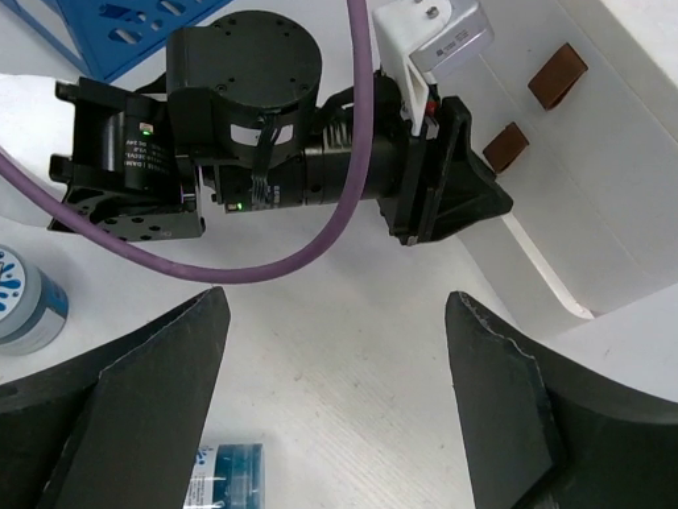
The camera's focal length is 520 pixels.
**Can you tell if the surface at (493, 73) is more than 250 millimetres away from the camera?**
Yes.

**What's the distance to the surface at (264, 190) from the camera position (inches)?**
About 11.4 inches from the camera.

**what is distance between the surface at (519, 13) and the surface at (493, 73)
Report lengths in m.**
I'd say 0.048 metres.

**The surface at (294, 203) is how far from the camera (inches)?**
It's about 12.2 inches away.

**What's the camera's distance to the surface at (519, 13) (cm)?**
I'd estimate 30.5 centimetres.

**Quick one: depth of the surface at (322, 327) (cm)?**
That's 42.9 centimetres.

